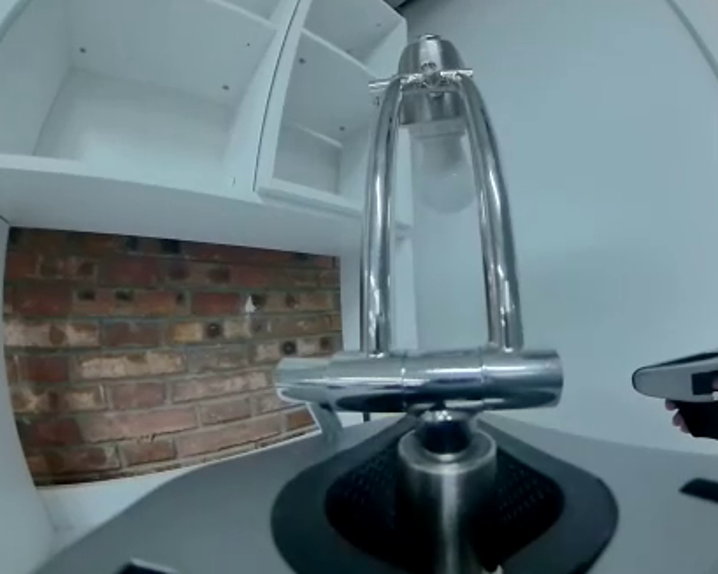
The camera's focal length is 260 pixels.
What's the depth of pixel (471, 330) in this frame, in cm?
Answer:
roughly 73.0 cm
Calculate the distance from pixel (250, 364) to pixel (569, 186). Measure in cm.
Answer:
roughly 88.3 cm
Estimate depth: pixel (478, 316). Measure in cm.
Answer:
roughly 71.2 cm
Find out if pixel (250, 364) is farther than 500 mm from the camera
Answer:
yes
